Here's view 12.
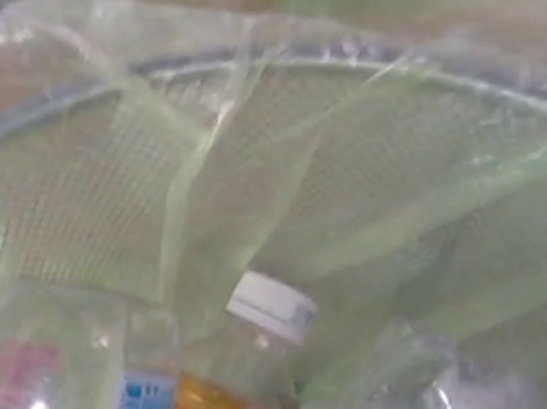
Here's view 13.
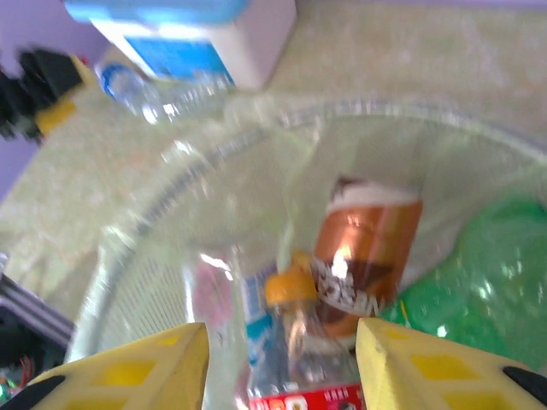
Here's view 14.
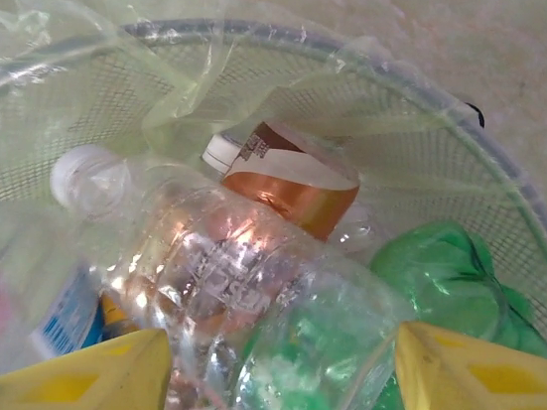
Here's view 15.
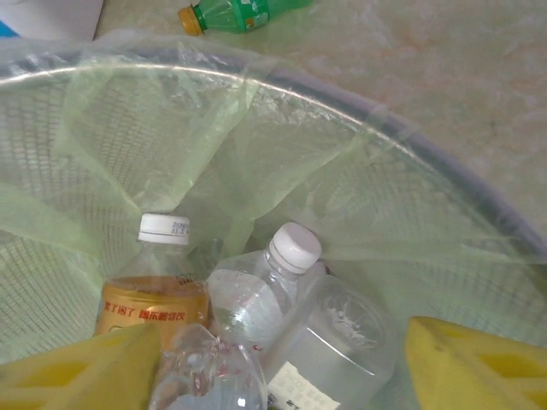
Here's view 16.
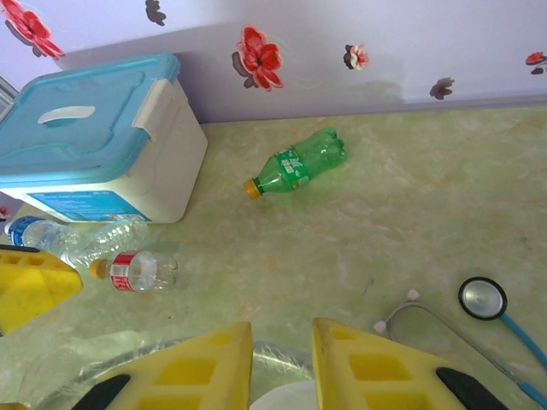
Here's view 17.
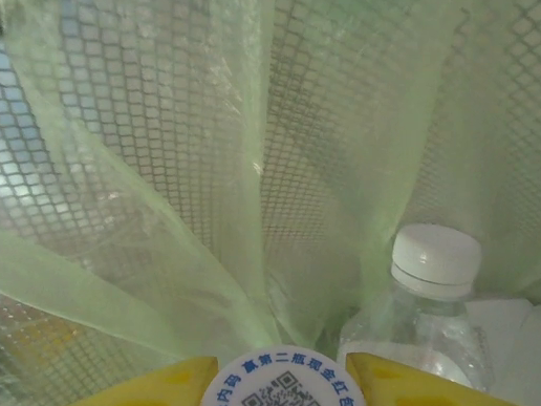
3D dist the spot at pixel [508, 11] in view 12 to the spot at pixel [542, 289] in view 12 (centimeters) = 35.9
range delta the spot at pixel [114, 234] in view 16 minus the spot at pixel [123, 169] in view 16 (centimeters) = 15.0
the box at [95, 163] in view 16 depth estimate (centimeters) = 40.9
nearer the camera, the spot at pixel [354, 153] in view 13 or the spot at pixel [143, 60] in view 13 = spot at pixel [354, 153] in view 13
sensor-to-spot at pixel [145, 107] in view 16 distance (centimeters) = 44.5
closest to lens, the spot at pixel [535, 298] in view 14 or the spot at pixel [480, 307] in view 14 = spot at pixel [480, 307] in view 14
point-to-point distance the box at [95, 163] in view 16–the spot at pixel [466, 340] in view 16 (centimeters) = 47.3
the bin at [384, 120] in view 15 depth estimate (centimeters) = 8.9
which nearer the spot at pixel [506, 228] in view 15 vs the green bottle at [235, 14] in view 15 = spot at pixel [506, 228] in view 15
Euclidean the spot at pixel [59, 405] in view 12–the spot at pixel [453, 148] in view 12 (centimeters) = 12.1
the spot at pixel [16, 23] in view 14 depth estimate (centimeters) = 10.6
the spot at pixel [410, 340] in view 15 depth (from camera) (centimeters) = 9.0
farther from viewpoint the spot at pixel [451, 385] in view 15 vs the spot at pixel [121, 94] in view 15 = spot at pixel [121, 94] in view 15
